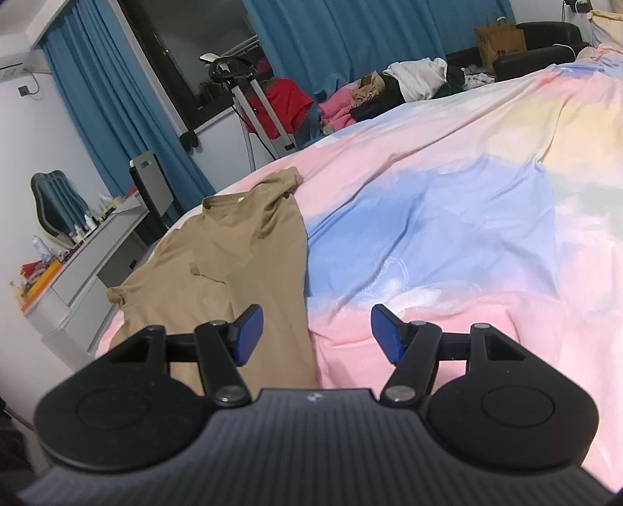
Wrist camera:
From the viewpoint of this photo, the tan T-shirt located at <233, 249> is 46.7cm away.
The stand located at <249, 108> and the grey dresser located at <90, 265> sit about 106.3cm from each other.
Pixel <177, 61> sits 155.6cm from the camera.
